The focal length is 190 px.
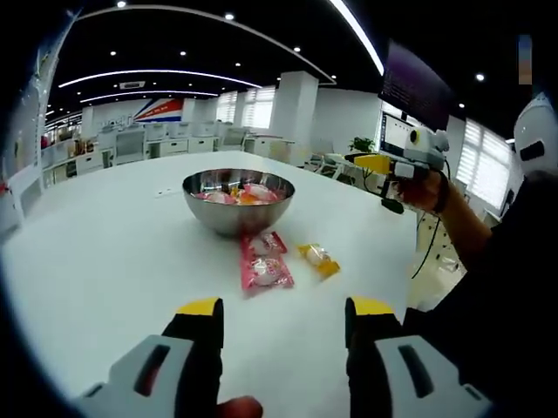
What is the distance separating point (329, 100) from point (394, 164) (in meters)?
5.36

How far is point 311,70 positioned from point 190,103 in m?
4.91

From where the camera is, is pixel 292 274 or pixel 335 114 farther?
pixel 335 114

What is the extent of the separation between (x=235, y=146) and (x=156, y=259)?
9.003ft

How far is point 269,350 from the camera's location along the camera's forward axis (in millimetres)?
147

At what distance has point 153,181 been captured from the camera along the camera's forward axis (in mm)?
504

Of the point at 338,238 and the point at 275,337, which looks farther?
the point at 338,238

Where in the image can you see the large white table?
(105, 253)

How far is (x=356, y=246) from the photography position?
0.35 m

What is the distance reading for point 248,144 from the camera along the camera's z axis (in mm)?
2862

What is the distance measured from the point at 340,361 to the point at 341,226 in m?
0.32

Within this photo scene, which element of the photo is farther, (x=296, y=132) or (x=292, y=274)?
(x=296, y=132)

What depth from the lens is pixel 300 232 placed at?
0.37m

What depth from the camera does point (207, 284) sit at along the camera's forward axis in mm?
212

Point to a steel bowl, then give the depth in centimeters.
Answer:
[237, 221], 25.2 centimeters

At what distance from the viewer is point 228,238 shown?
312mm

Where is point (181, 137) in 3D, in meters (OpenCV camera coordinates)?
(-1.356, -0.989, 1.999)

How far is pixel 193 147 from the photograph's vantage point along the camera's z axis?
2.15 m

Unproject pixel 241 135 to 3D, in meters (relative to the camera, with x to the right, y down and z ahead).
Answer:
(-0.675, -1.207, 2.654)
